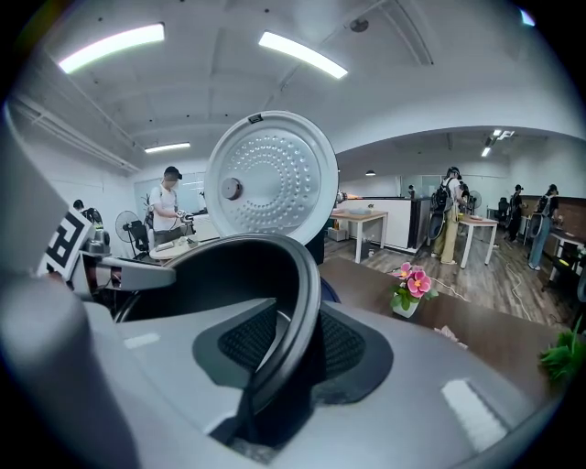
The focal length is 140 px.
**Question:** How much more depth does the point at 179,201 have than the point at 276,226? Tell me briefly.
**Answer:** 145.6 inches, approximately.

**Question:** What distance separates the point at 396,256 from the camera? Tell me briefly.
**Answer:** I'd say 79.6 inches.

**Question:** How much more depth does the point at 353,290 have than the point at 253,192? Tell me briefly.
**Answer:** By about 7.4 inches.

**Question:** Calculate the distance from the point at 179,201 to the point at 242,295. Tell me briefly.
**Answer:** It comes to 221.7 inches.

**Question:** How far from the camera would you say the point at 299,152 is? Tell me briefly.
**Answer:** Its depth is about 8.1 inches.

